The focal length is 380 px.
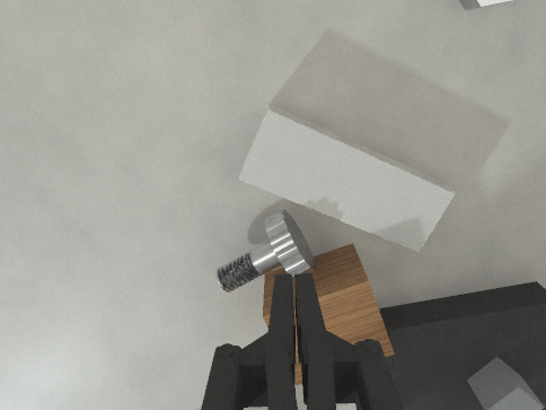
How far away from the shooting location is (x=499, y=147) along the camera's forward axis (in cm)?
26.7

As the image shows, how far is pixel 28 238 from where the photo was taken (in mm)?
296

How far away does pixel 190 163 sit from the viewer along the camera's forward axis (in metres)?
0.274

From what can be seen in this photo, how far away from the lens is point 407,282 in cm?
30.8

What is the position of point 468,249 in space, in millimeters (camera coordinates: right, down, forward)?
(155, 35, 296)

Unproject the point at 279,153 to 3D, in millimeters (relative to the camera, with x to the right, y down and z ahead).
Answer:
(4, -33, 240)

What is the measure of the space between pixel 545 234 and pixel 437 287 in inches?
3.65

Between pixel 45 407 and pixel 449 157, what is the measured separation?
40.2 cm

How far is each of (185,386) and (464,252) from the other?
0.264 meters

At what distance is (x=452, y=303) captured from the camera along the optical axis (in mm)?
303

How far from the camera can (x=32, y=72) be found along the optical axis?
0.831 ft

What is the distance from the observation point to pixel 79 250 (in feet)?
0.982

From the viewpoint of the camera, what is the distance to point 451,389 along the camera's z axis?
31.2cm
